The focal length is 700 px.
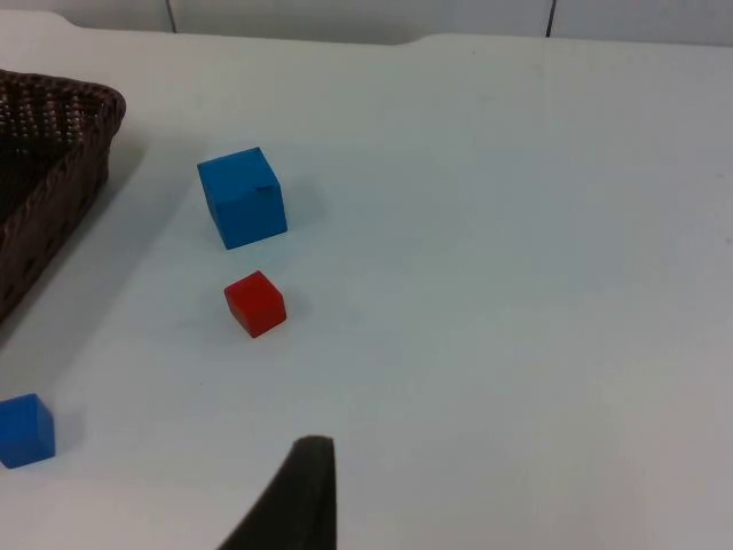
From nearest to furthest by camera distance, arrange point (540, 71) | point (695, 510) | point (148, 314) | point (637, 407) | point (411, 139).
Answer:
point (695, 510)
point (637, 407)
point (148, 314)
point (411, 139)
point (540, 71)

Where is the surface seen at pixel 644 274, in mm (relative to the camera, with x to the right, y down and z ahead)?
(201, -15, 506)

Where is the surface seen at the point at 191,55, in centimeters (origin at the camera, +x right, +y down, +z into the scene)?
(-17.5, -24.2, 71.0)

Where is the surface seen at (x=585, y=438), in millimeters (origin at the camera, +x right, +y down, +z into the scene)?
(132, 86, 422)

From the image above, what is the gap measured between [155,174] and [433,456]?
34.2cm

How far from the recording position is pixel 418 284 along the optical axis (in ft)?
1.656

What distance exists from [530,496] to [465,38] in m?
0.496

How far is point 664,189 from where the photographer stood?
22.23 inches

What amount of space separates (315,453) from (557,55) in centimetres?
67.1

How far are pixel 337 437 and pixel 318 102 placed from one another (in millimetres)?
351

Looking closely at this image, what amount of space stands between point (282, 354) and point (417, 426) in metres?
0.104

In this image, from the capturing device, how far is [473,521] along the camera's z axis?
0.390 metres

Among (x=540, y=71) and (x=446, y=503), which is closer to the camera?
(x=446, y=503)

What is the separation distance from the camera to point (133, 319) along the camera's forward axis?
491mm

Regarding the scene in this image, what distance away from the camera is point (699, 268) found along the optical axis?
508 mm

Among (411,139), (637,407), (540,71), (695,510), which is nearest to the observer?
(695,510)

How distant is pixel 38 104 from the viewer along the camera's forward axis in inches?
22.46

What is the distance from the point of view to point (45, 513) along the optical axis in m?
0.400

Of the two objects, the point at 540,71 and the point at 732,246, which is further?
the point at 540,71

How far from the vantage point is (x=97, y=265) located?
1.721 ft

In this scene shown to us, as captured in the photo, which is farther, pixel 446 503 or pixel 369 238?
pixel 369 238

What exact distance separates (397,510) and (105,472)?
0.569 ft

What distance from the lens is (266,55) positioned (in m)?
0.707
